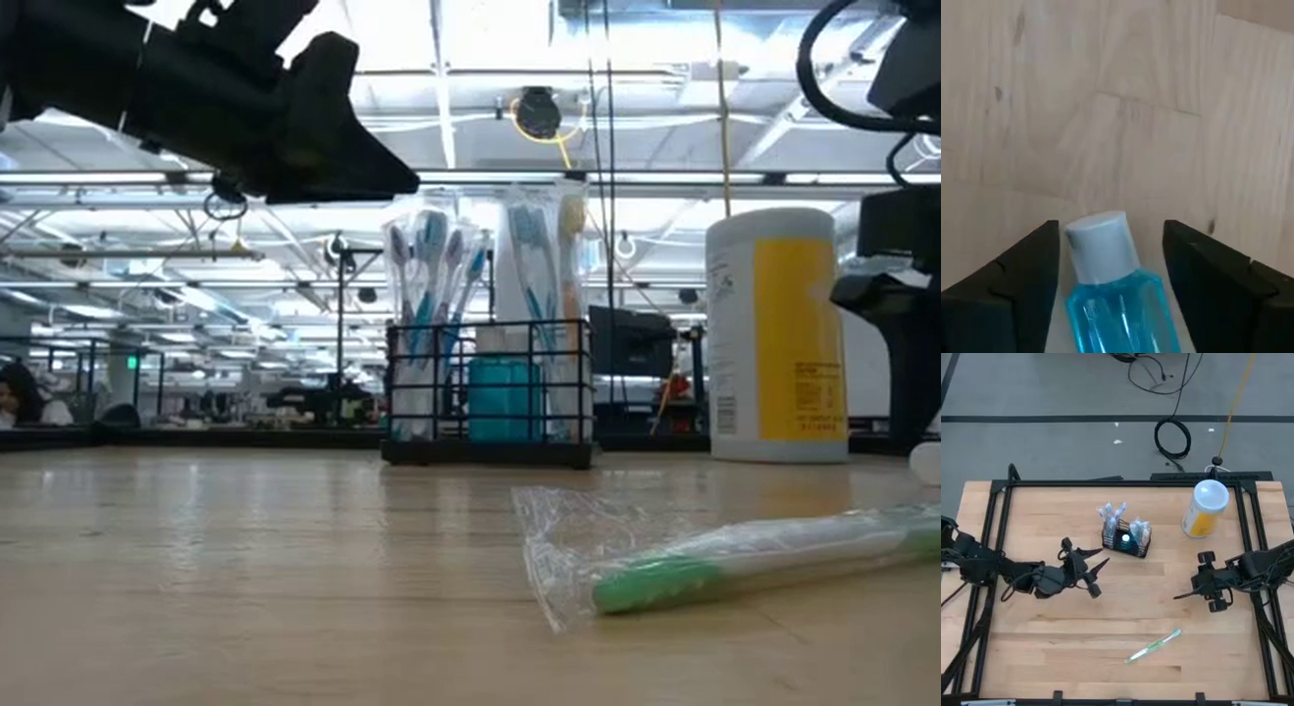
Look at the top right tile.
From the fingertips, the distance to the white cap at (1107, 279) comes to 16 mm.
